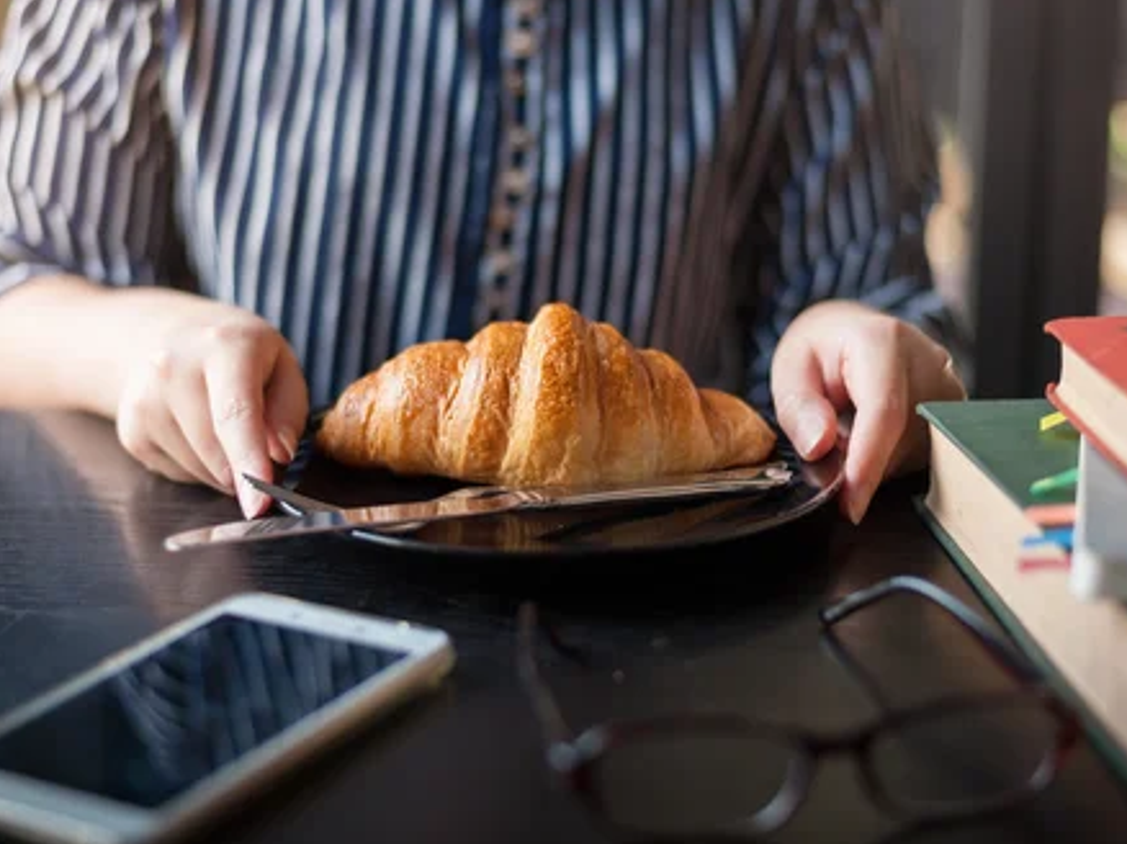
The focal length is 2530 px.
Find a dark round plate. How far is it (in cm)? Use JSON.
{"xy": [572, 521], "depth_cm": 82.7}
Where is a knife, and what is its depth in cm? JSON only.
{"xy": [479, 505], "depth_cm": 82.6}
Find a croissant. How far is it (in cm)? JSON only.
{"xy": [539, 412], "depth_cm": 87.2}
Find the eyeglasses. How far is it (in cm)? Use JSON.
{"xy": [786, 757], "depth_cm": 67.9}
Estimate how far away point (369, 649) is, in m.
0.73
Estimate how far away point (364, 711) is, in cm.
69.6
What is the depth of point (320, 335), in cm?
118.7
